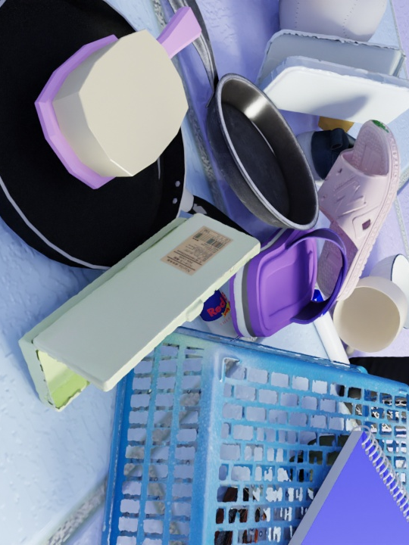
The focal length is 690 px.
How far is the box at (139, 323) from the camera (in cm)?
54.2
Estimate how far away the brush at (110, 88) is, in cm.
56.6
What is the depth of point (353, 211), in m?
0.844
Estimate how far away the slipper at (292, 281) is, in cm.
77.2
